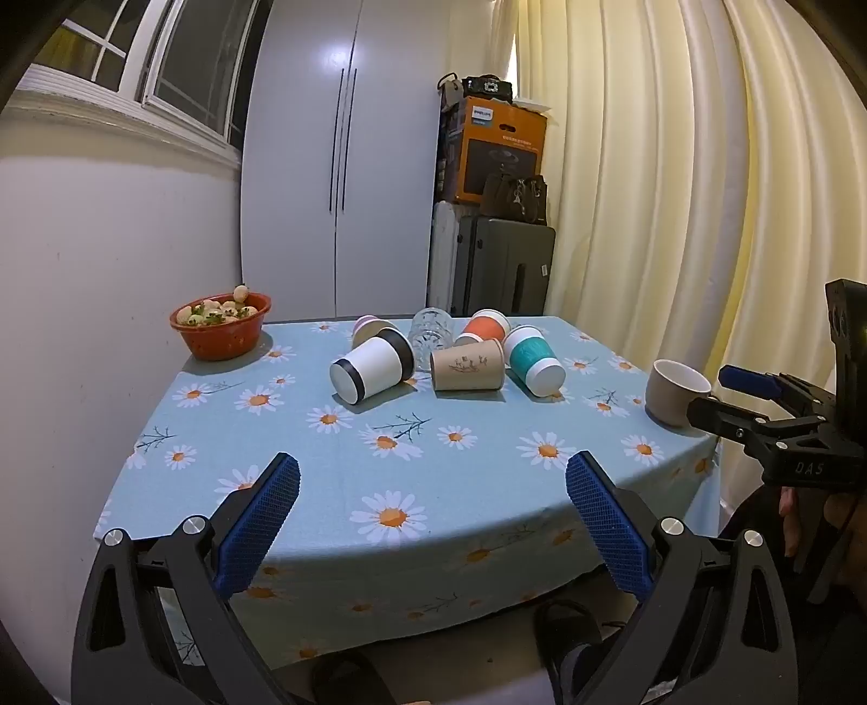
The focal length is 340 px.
What's the length of the vector from the black-banded white paper cup @ [383, 360] to the tan cup @ [477, 365] (cm)?
11.6 cm

Not the length, the width: how wide is the black-banded white paper cup @ [383, 360] (cm)?
6.2 cm

Longest side of the tan cup @ [477, 365] — how long (cm)?
9.2 cm

What's the tan cup @ [477, 365]'s width (cm)?
5.8 cm

Give an estimate of the overall length of the black-banded white paper cup @ [383, 360]. In cm, please.
10.7 cm

